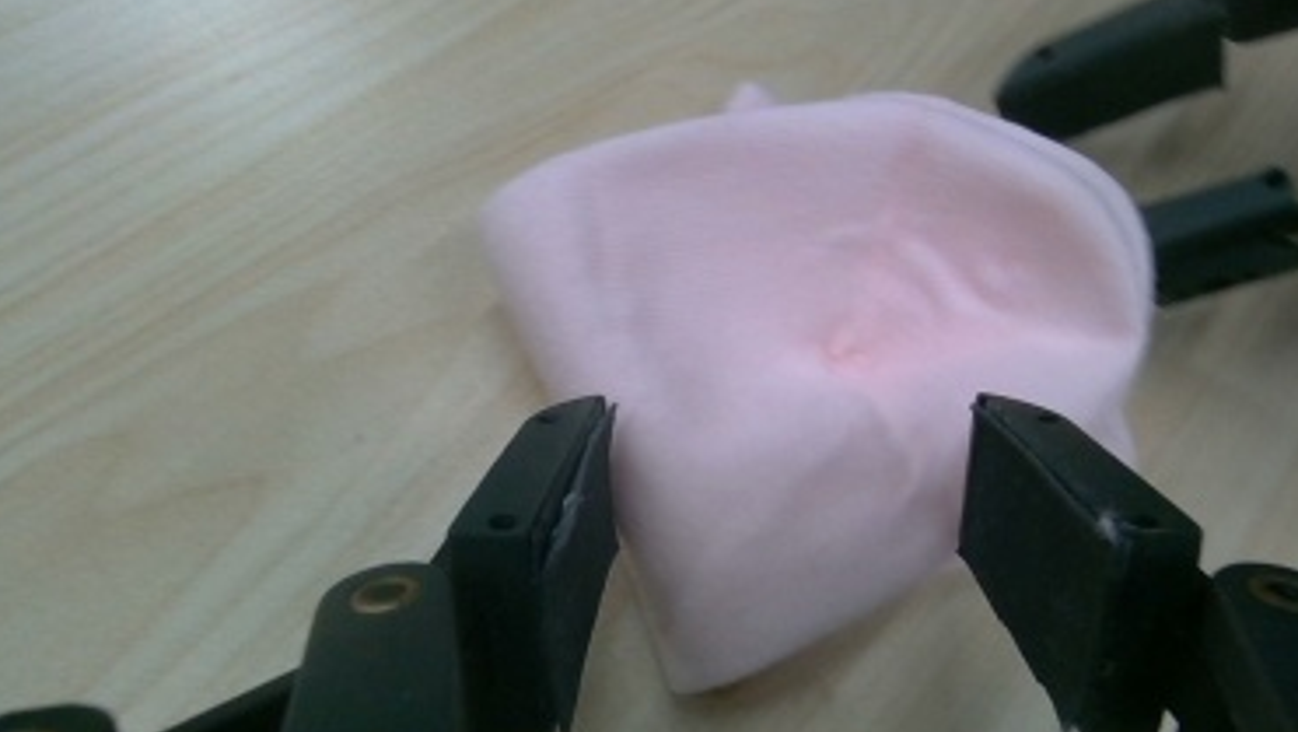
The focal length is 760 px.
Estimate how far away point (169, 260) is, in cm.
13.4
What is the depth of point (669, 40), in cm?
16.9
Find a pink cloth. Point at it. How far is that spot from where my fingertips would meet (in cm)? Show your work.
Where the fingertips would meet: at (782, 457), depth ≈ 11.4 cm
Pink cloth: at (792, 271), depth ≈ 11.0 cm
Ahead = object depth - fingertip depth = 11.0 - 11.4 = -0.4 cm
Right of the fingertips ≈ 0.1 cm
Down from the fingertips ≈ -2.7 cm
Total distance = √(ahead² + right² + down²) = √((-0.4)² + 0.1² + (-2.7)²) = 2.7 cm
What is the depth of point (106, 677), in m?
0.108
